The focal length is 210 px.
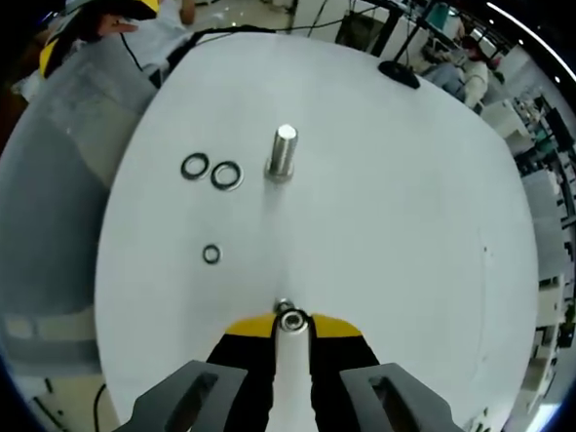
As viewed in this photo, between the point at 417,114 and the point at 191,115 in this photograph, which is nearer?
the point at 191,115

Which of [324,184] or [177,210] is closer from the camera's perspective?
[177,210]

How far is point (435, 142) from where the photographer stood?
0.294m

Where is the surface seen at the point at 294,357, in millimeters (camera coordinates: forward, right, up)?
(164, 7, -134)

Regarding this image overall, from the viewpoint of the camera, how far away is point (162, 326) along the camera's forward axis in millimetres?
153

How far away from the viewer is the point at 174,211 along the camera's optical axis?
191 mm

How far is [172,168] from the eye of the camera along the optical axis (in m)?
0.206

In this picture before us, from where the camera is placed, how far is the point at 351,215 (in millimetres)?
218

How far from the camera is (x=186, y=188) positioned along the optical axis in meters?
0.201

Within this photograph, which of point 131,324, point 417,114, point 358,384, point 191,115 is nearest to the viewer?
point 358,384

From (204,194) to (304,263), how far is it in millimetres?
124

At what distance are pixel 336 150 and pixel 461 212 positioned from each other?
240 mm

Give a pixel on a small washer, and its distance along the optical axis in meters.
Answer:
(292, 322), 0.113 meters

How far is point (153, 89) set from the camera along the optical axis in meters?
0.249

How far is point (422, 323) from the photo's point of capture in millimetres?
190

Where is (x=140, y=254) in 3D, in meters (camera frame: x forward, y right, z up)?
(0.172, -0.152, -0.037)

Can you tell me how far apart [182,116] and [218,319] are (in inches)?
9.97

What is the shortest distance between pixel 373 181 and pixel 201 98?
26.5 cm

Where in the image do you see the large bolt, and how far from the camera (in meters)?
(281, 151), 0.175 meters
